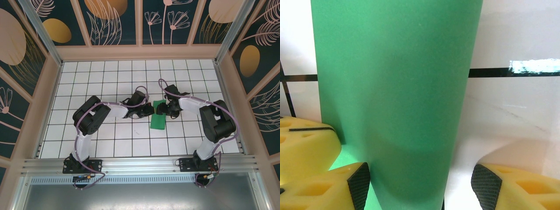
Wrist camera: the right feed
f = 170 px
### Say whether the paper @ 398,87 is less than 2 cm from the pincer tips.
no

